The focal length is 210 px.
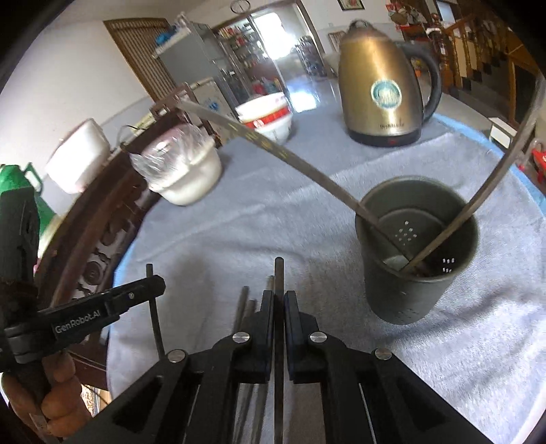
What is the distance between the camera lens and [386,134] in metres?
0.28

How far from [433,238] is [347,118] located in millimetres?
297

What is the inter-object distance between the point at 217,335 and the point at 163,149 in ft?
1.13

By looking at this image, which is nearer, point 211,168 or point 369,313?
point 369,313

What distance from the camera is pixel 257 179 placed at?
38.2 cm

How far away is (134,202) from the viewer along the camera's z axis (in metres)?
0.51

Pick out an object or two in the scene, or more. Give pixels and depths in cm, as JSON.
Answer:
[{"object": "kettle", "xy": [378, 85], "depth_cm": 22.4}, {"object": "holder", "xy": [414, 250], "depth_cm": 15.7}]

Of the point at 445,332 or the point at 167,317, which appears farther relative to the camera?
the point at 167,317

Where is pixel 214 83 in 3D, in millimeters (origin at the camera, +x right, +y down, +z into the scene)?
(-703, -1782, 1812)

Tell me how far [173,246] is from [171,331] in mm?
172

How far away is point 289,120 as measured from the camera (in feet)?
1.30

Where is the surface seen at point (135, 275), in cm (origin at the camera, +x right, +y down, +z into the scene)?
(-28.5, 7.0, 35.3)

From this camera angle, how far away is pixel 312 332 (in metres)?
0.09

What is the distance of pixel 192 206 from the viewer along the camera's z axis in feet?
1.39

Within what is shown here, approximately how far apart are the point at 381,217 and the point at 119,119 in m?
2.19

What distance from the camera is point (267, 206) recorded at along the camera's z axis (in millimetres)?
317

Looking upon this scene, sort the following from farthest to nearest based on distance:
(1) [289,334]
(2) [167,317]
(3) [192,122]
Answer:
(3) [192,122], (2) [167,317], (1) [289,334]

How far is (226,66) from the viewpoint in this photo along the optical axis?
210.0 cm
